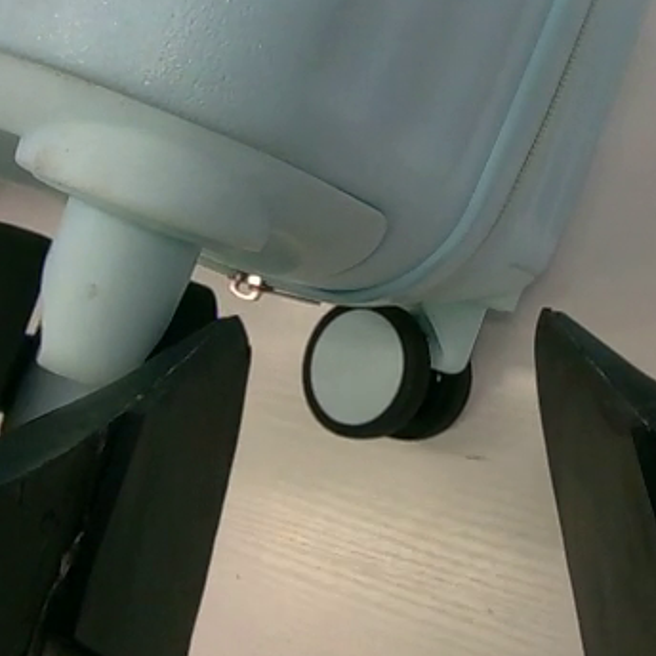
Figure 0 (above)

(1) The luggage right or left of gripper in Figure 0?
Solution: Left.
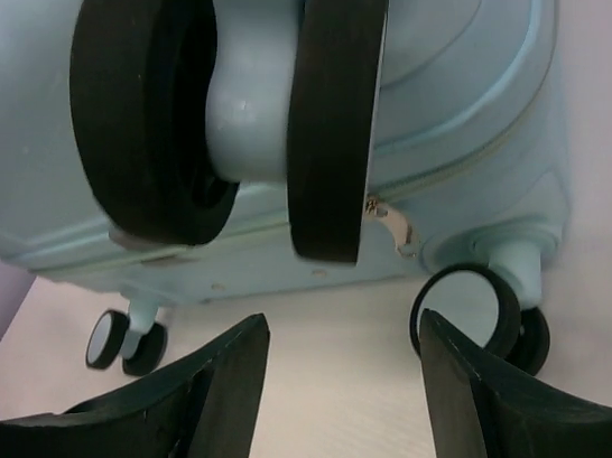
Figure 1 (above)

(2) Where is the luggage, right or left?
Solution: Right.
